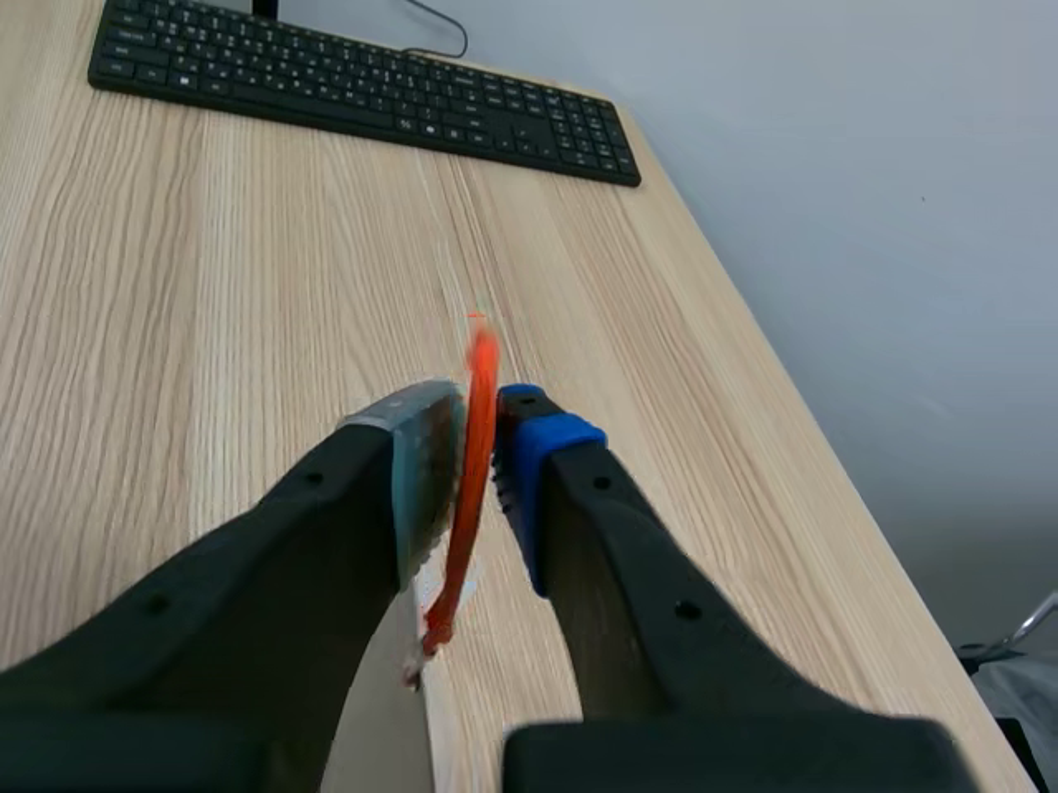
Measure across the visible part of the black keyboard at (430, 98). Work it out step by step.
Actual span ≈ 40.3 cm
Endpoints: (98, 36), (623, 134)
Apparent span = √((623 - 98)² + (134 - 36)²) = 534 px
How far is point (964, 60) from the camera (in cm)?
52.9
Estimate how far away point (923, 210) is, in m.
0.604
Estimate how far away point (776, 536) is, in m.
0.378
